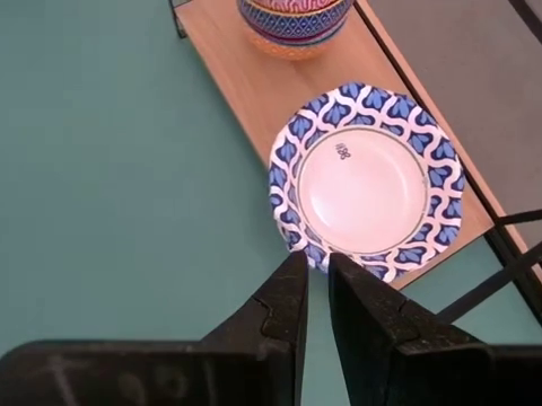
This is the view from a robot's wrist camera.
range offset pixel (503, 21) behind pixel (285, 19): 1003 millimeters
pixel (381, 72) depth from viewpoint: 436 millimeters
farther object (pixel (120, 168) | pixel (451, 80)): Pixel (451, 80)
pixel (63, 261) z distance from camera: 411 millimeters
